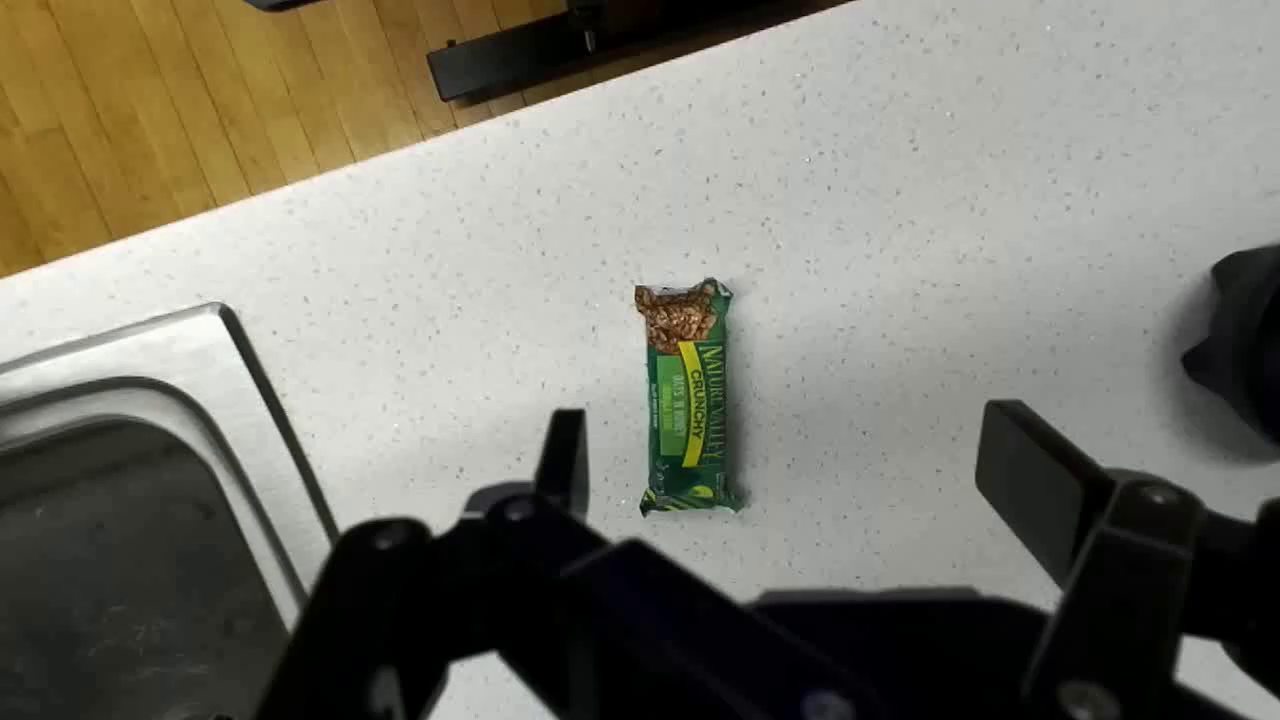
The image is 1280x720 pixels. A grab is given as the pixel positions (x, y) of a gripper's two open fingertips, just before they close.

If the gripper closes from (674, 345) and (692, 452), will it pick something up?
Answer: No

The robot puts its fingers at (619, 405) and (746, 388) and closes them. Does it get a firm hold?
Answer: Yes

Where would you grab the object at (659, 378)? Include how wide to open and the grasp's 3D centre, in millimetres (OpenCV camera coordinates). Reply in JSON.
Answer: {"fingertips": [[627, 401], [738, 397]], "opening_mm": 60, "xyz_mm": [20, 25, 388]}

